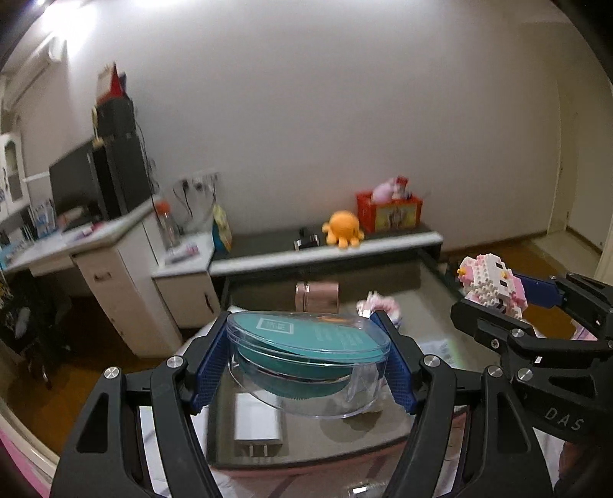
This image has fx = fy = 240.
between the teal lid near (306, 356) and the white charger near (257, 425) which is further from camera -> The white charger is farther.
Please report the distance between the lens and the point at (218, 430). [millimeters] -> About 141 millimeters.
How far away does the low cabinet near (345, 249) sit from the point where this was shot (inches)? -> I'd say 41.2 inches.
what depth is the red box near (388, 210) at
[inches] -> Depth: 44.4 inches.
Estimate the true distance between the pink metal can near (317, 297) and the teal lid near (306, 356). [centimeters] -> Somewhere around 20.7 centimeters.
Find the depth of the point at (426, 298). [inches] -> Depth: 11.7 inches.
